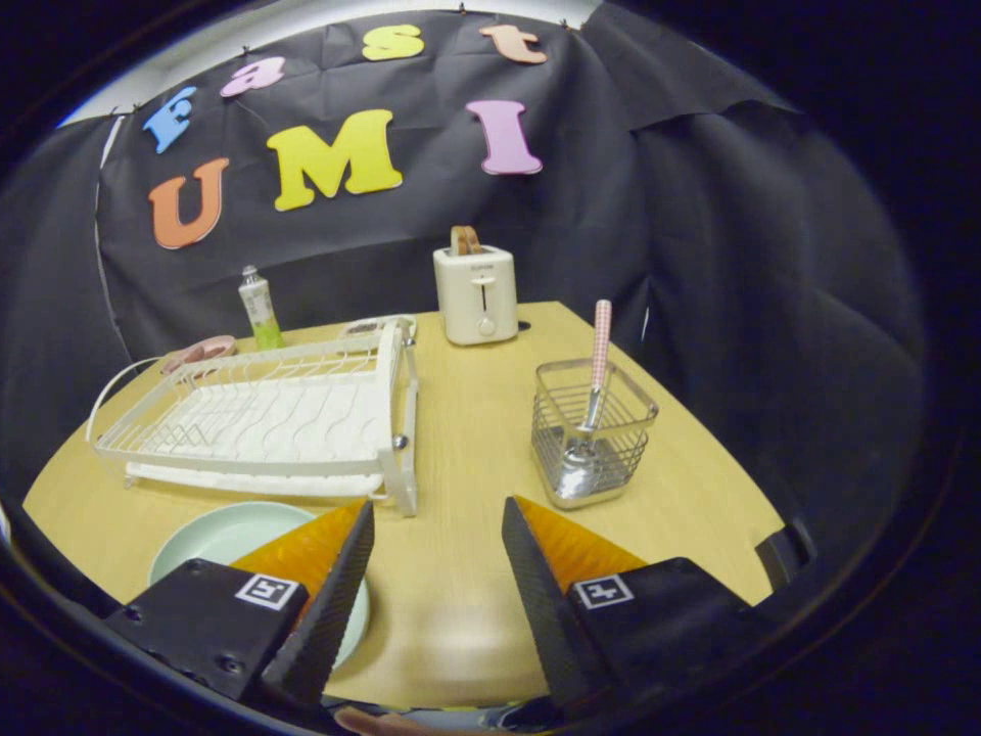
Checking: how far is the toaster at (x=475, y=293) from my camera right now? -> 50.1 centimeters
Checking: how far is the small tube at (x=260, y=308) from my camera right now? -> 58.1 centimeters
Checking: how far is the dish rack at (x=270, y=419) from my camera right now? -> 38.2 centimeters
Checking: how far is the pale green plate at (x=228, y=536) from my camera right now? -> 21.5 centimeters
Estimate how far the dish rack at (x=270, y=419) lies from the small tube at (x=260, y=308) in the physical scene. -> 33.3 centimeters
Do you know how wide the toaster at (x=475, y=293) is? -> 12.4 centimeters
